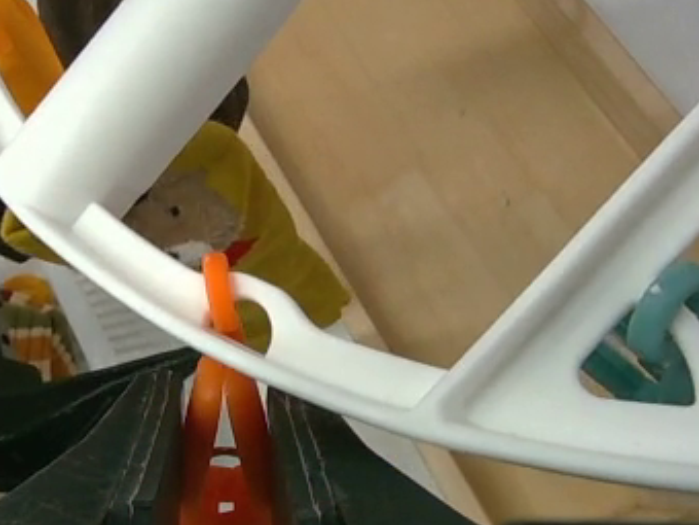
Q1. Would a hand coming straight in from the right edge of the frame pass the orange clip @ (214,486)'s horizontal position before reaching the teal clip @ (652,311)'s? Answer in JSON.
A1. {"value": "no"}

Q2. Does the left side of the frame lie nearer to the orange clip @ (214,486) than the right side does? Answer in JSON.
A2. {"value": "yes"}

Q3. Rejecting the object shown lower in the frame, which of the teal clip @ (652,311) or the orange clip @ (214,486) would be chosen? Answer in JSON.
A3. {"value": "the teal clip"}

